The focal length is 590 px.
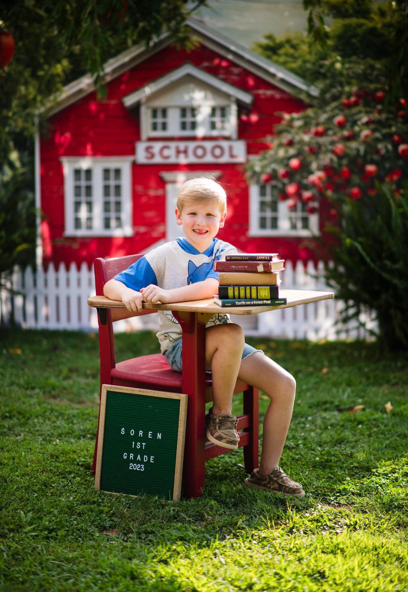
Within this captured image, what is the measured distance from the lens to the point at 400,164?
9.00m

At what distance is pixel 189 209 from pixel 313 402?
272 cm

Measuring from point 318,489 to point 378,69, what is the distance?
761cm

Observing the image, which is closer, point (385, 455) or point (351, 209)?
point (385, 455)

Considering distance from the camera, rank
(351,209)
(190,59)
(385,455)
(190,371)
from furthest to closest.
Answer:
(190,59), (351,209), (385,455), (190,371)

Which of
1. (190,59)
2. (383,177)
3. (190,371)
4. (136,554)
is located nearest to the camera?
(136,554)

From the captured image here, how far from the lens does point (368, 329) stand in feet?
22.0

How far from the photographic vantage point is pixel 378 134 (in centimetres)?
848

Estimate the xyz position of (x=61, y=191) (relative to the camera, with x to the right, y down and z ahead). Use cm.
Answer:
(-280, -205, 1152)

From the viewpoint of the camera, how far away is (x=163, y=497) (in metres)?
3.08

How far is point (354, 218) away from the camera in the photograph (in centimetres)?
702

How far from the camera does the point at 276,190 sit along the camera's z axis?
10070mm

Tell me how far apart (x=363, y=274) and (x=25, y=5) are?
16.6 feet

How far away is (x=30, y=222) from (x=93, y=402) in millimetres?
7237

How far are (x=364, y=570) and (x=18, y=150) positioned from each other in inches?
481

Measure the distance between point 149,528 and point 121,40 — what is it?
33.4 ft

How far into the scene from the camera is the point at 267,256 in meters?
2.90

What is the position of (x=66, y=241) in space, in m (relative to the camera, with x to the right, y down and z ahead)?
(-2.47, -0.98, 10.52)

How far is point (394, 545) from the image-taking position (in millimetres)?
2658

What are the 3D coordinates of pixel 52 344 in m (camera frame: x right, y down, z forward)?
(-2.10, 0.68, 8.14)

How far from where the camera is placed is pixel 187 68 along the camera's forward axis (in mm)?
10789

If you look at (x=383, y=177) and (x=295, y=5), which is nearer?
(x=383, y=177)

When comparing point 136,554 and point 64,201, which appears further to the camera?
point 64,201
